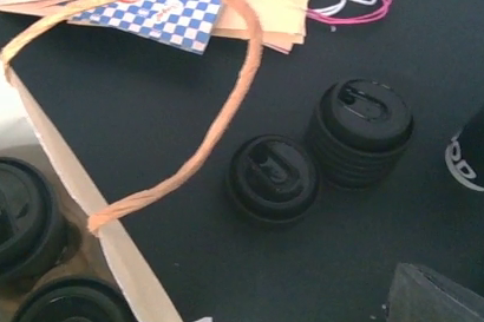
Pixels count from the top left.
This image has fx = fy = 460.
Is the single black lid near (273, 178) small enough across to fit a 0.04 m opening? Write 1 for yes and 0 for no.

0

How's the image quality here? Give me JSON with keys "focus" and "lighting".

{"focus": "slightly soft", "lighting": "dim"}

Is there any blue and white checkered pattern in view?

Yes, there's a blue and white checkered piece near the top of the photo.

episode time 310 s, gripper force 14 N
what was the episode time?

The episode time was 310 s.

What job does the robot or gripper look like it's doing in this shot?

It looks like it's packing black lidded containers into a paper bag, or unpacking them from it.

